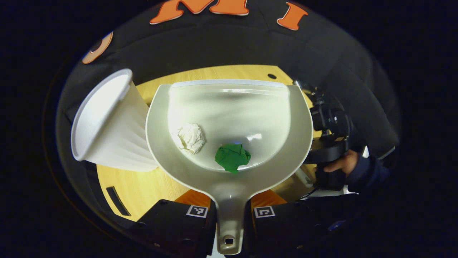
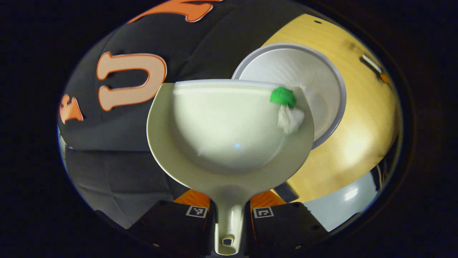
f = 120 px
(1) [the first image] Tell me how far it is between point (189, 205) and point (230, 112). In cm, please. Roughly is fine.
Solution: approx. 13 cm
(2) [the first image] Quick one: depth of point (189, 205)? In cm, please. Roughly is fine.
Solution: approx. 7 cm
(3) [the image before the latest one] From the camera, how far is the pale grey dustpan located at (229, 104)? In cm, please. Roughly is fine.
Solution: approx. 15 cm
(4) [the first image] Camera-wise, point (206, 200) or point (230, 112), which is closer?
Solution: point (206, 200)
